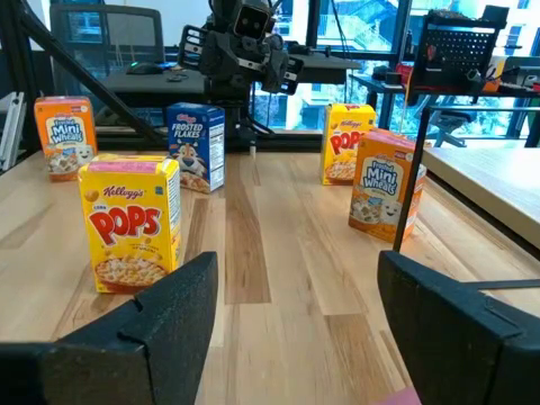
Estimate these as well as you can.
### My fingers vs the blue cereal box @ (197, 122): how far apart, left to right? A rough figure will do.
Left: 111 mm

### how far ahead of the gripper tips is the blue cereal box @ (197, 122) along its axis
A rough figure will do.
424 mm

